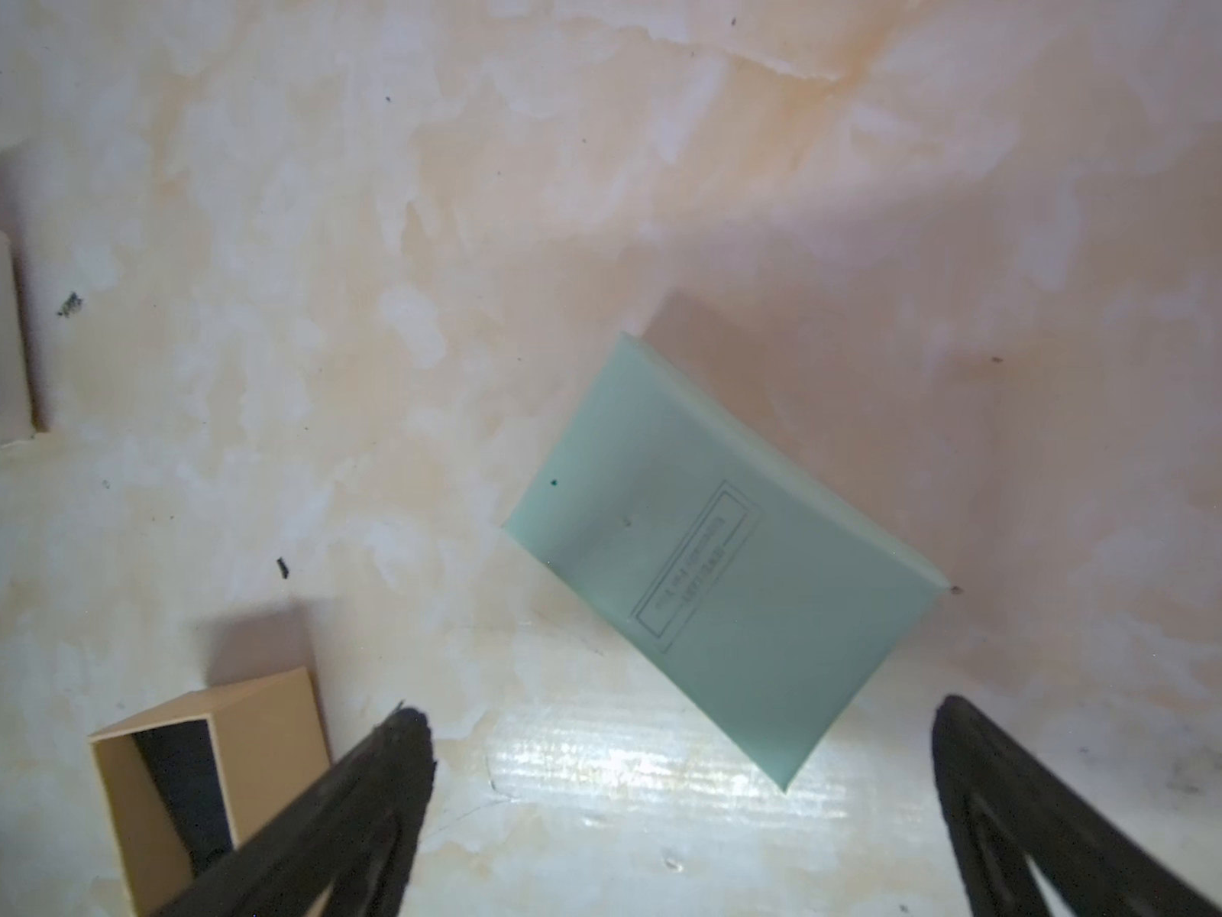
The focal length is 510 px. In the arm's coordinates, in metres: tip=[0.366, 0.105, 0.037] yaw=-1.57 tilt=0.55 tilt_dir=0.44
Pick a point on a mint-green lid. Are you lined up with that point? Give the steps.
Mint-green lid: pixel (721, 571)
Going straight down, the gripper lands at: (714, 674)
Gap right in the picture ≈ 0.001 m
Gap up in the picture ≈ 0.023 m
Picture right, in the arm's axes = (cos(yaw), sin(yaw)) = (cos(-1.57), sin(-1.57)) = (0.001, -1.000)
Picture up, in the arm's axes = (-sin(yaw), cos(yaw)) = (1.000, 0.001)
Move = gap right * picture right + gap up * picture up = 0.001 * (0.001, -1.000) + 0.023 * (1.000, 0.001) = (0.023, -0.001) m
Target = tip + move = (0.366, 0.105) + (0.023, -0.001) = (0.389, 0.104) m
Length of the move = sqrt(0.023^2 + (-0.001)^2) = 0.023 m
Lined up (within 0.02 m)? 0.023 >= 0.02, so no
